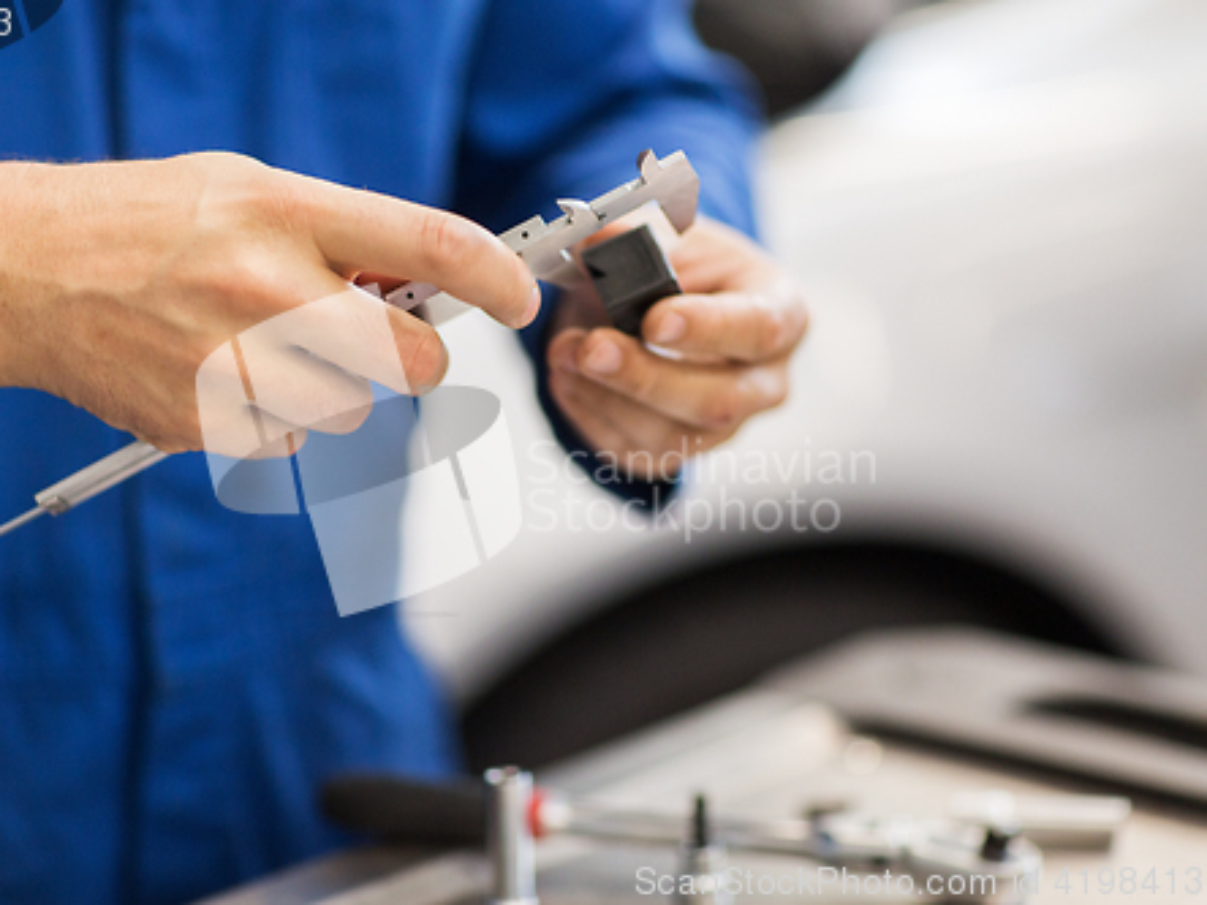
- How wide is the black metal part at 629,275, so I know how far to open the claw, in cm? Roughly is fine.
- 3 centimeters
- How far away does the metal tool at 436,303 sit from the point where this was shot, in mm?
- 475 millimeters
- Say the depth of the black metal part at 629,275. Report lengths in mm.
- 533 millimeters
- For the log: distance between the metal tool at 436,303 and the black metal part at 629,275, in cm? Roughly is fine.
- 8 centimeters
